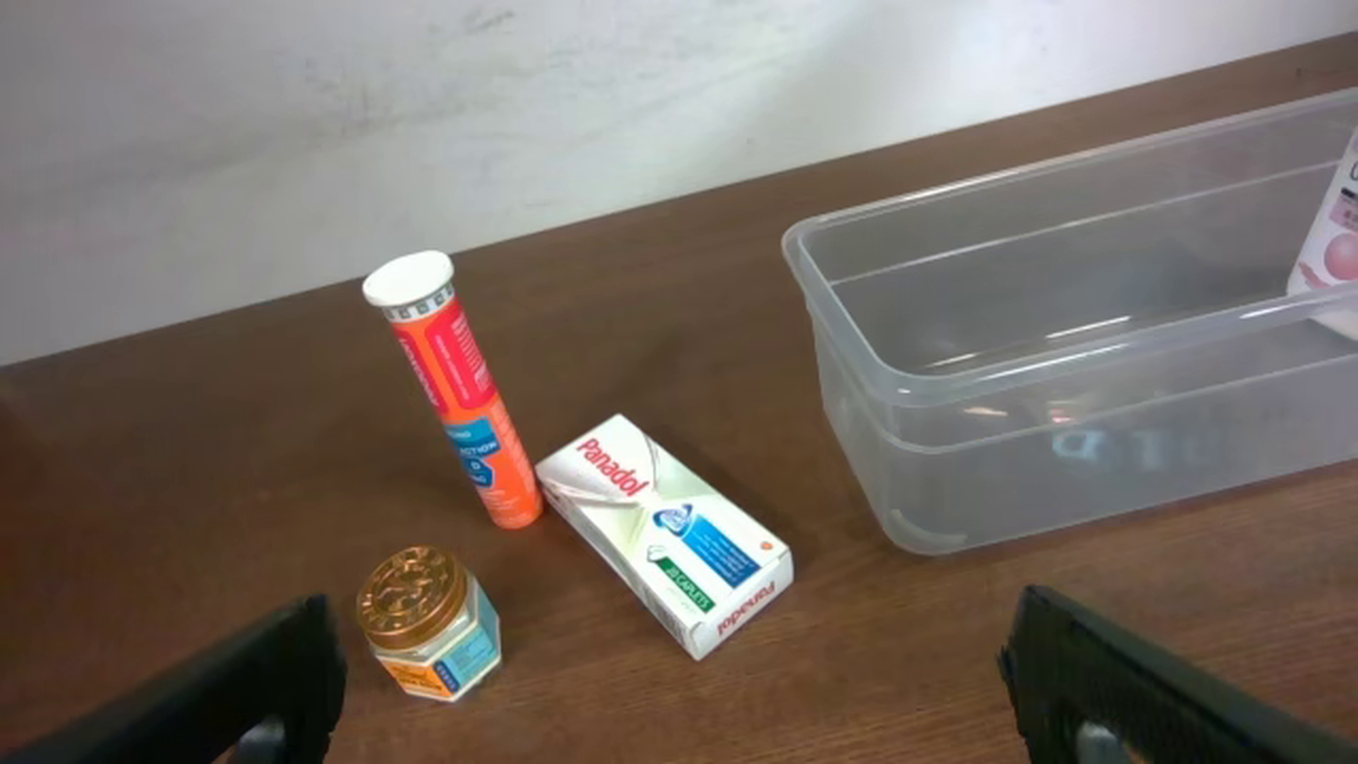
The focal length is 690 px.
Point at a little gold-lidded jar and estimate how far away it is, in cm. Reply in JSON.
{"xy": [427, 614], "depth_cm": 24.3}
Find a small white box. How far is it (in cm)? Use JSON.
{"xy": [701, 561], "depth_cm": 26.7}
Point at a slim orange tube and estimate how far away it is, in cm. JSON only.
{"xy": [408, 287], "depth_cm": 25.5}
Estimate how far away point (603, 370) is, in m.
0.421
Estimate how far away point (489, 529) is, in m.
0.336
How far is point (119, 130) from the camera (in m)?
0.528
